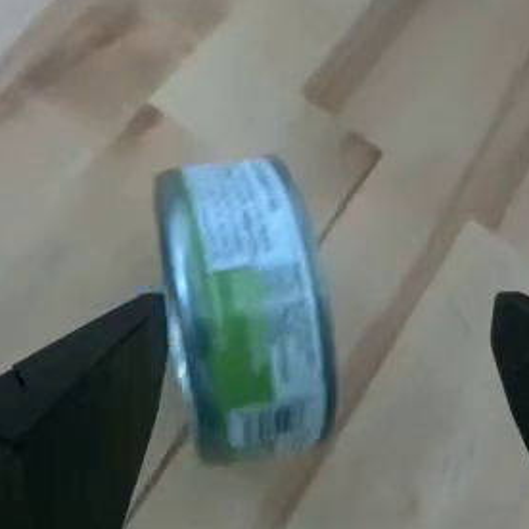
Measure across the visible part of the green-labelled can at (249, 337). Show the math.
Physical size ≈ 7.5 cm
Endpoints: (233, 164), (261, 457)
Size in the image = √((261 − 233)² + (457 − 164)²) = 294 px
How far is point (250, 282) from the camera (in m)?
0.144
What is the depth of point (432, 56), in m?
0.281
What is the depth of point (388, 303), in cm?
23.9
